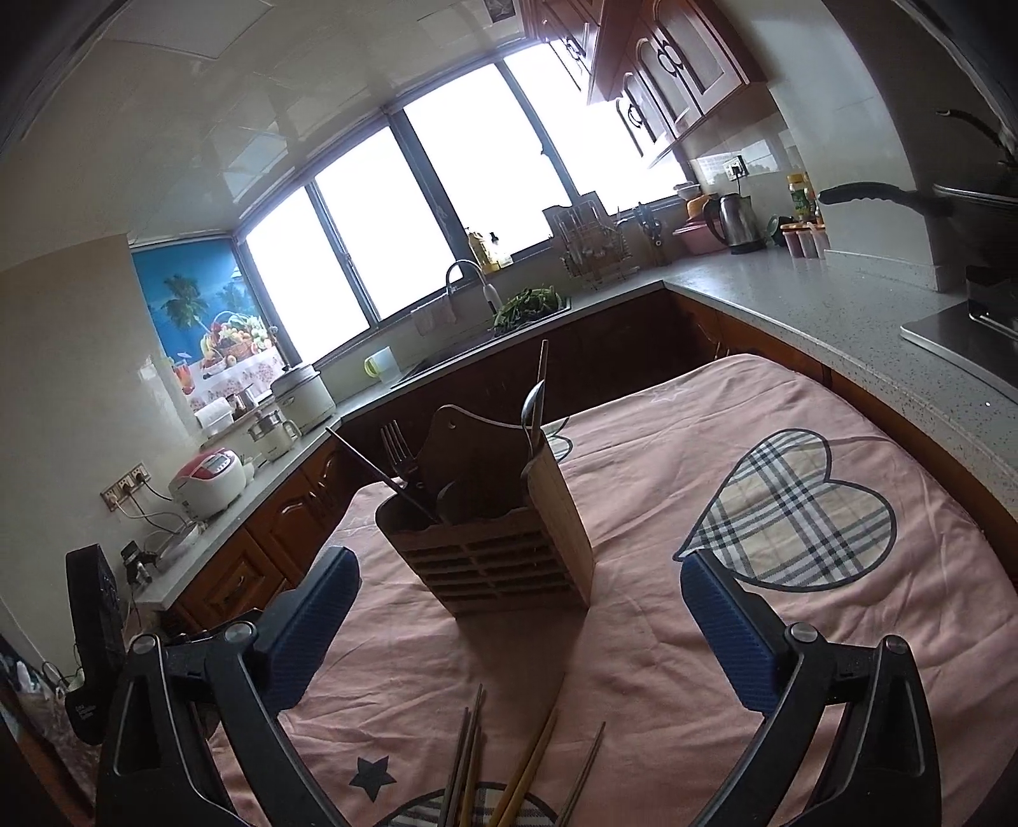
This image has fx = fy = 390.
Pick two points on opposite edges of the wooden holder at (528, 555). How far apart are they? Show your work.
Real size ≈ 16.7 cm
Opposite edges: (375, 516), (572, 502)
Apparent size = √((572 - 375)² + (516 - 502)²) = 197 px
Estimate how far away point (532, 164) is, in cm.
168.1
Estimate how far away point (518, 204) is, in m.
1.78
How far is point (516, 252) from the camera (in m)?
1.85
